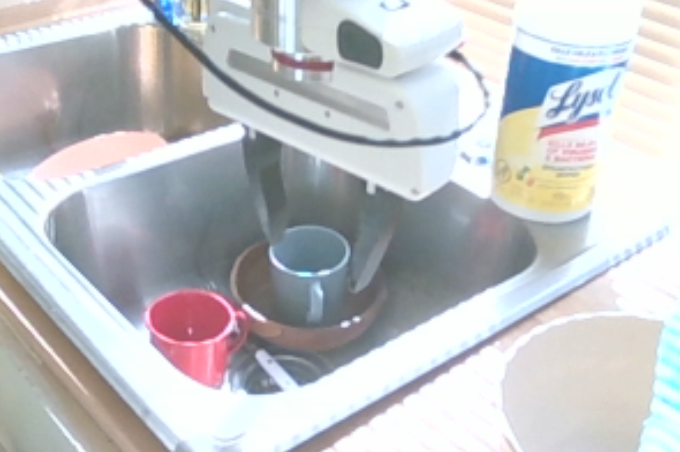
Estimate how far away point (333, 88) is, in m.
0.556
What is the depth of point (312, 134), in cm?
58.3
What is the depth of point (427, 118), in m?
0.507
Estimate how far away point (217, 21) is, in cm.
59.8
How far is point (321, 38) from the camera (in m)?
0.513
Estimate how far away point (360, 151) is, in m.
0.559
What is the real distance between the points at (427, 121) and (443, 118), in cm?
1.4
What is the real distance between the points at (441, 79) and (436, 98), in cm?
1.1
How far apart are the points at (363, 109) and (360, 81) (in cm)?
1.6
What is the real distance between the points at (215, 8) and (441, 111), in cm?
17.7
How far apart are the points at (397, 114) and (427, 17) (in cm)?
5.7
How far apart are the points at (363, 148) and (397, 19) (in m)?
0.090
